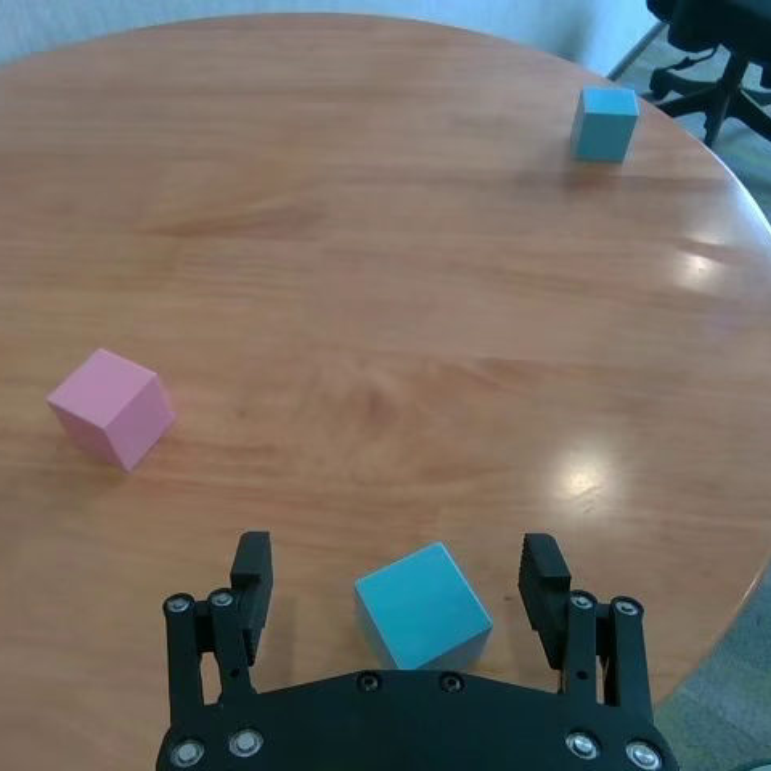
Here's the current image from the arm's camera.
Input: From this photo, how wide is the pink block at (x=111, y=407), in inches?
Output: 1.7
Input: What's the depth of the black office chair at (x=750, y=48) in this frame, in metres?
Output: 1.325
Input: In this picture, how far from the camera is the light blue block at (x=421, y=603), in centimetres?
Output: 18.1
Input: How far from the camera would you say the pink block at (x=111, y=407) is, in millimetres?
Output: 232
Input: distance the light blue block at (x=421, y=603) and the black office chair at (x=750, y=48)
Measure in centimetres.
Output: 161.2
